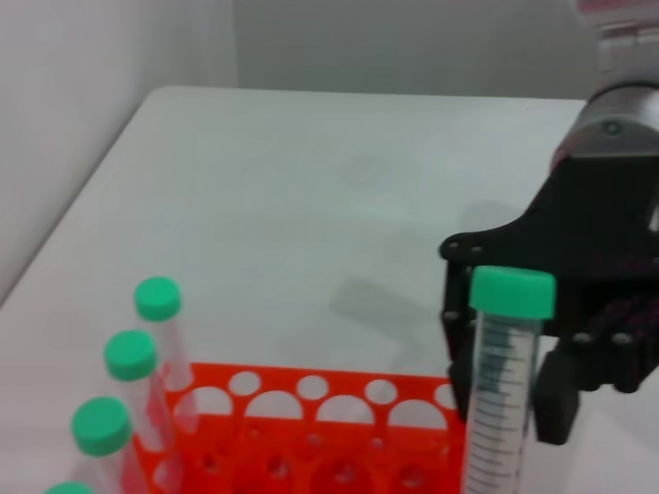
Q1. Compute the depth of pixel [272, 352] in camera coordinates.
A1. 45.3 centimetres

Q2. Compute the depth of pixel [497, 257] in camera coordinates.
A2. 27.0 centimetres

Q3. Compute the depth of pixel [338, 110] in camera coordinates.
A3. 75.4 centimetres

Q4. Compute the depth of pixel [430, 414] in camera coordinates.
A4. 41.1 centimetres

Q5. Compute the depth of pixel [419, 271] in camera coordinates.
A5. 52.3 centimetres

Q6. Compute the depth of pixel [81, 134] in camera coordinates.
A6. 63.6 centimetres

